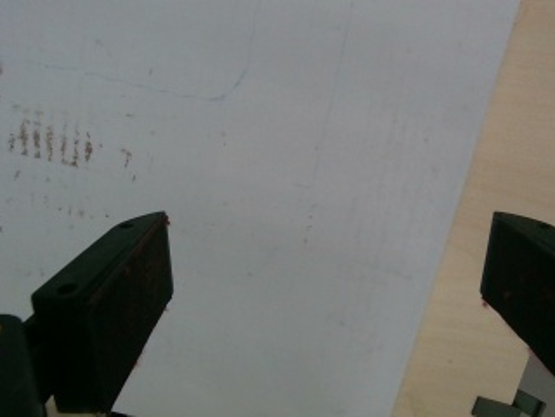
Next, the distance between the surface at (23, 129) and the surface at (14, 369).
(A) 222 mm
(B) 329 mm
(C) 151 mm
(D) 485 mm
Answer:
B
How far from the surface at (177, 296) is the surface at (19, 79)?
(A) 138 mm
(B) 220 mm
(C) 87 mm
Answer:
B
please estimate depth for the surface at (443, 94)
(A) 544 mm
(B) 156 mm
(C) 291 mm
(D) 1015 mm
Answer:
C
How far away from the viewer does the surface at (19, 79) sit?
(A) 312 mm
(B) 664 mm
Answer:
A
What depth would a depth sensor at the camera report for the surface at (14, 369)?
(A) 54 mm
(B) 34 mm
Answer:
A
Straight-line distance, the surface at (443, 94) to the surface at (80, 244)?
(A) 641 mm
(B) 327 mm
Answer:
B
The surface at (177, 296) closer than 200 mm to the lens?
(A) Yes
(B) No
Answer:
B
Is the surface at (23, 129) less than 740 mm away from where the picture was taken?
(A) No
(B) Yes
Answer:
B
